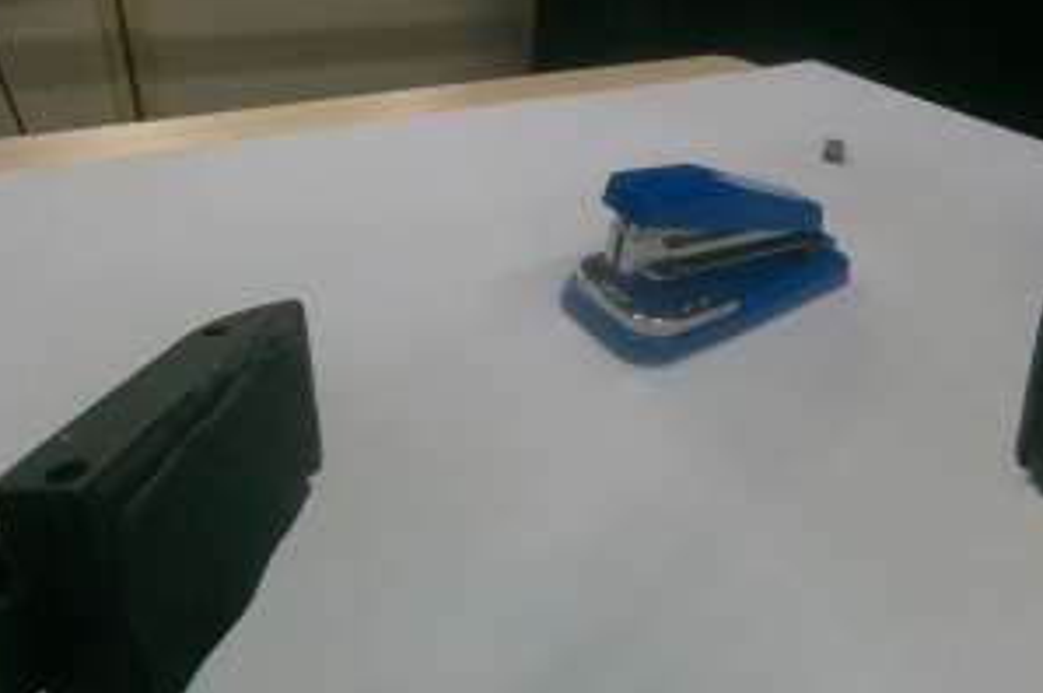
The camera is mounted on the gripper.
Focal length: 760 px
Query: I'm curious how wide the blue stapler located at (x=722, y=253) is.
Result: It measures about 7.0 centimetres.
